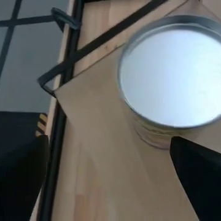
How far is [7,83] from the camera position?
1466mm

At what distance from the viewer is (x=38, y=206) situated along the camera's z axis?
0.324m

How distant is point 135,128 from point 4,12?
2.003m

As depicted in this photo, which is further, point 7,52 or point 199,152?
point 7,52

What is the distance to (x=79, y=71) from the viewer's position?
0.404 meters

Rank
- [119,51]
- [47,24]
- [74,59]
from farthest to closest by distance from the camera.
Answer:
[47,24], [119,51], [74,59]

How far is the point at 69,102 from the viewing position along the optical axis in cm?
22.4

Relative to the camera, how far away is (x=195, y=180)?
0.089 metres

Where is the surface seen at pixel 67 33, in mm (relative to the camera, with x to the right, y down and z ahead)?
(-92, -166, 424)

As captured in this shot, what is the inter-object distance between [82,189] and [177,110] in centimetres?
27.9

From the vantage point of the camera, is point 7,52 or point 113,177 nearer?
point 113,177

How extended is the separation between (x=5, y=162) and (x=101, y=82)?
0.540 ft

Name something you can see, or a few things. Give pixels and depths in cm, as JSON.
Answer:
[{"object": "shelf", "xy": [113, 178], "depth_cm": 19.0}]

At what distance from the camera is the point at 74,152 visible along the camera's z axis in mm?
354

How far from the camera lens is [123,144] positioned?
0.648ft

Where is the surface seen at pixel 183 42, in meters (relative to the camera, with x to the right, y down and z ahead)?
(0.041, -0.038, 0.114)

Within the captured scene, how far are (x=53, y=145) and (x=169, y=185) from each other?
23.3 centimetres

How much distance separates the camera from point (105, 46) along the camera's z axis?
402 mm
